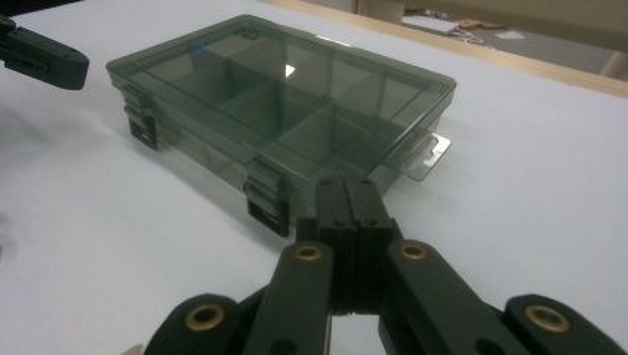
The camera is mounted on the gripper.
Of the point at (215,15) and the point at (298,89), which lies nearer to the camera?
[A] the point at (215,15)
[B] the point at (298,89)
Answer: B
Roughly how far is the point at (597,62) from the point at (279,34) in the actual scene?
[A] 6659 millimeters
[B] 3891 millimeters
[C] 2274 millimeters
Answer: C
Which has the larger depth value, the point at (178,230) or the point at (501,290)?
[A] the point at (501,290)
[B] the point at (178,230)
Answer: B
Find the depth of the point at (597,62).
[A] 1785 millimeters
[B] 905 millimeters
[C] 3520 millimeters
Answer: A
Hey, which is nearer the camera, the point at (131,337) or the point at (279,34)?
[A] the point at (279,34)
[B] the point at (131,337)
Answer: B
